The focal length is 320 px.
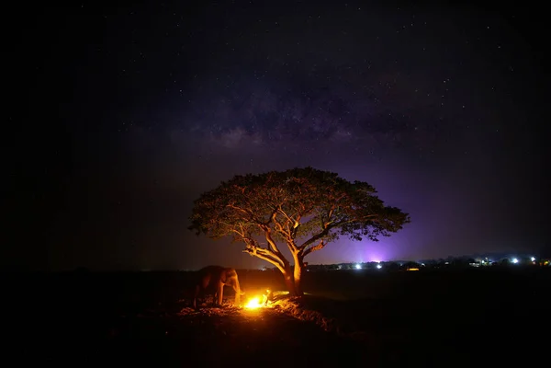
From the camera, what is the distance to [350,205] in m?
23.9

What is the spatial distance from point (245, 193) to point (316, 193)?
5.13m

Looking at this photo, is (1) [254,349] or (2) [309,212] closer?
(1) [254,349]

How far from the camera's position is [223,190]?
78.8 ft

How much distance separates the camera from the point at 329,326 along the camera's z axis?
1538cm

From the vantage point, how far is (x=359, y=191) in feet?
78.0

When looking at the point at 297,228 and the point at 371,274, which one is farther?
the point at 371,274

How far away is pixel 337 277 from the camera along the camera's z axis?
55.3m

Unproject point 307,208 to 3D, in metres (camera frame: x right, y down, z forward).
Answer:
(2.37, 1.82, 24.19)

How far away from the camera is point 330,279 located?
52188mm

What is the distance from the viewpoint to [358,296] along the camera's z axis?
29578 millimetres

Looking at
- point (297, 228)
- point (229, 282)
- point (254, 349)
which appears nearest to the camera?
point (254, 349)

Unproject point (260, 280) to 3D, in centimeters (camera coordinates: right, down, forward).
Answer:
(-248, 1570, 5297)

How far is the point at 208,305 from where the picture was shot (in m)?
21.0

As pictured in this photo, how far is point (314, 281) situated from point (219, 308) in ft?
99.9

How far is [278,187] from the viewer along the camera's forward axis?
23047 millimetres

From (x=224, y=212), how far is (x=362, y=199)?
409 inches

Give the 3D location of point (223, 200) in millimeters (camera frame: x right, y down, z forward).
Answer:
(-3835, 1188, 23938)

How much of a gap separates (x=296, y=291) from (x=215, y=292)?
613cm

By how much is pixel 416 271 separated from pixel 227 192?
44508 millimetres

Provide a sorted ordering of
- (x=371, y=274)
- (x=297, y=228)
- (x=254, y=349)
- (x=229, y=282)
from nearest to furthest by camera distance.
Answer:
(x=254, y=349) → (x=229, y=282) → (x=297, y=228) → (x=371, y=274)

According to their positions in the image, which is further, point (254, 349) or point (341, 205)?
point (341, 205)

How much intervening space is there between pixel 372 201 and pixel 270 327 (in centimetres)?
1305
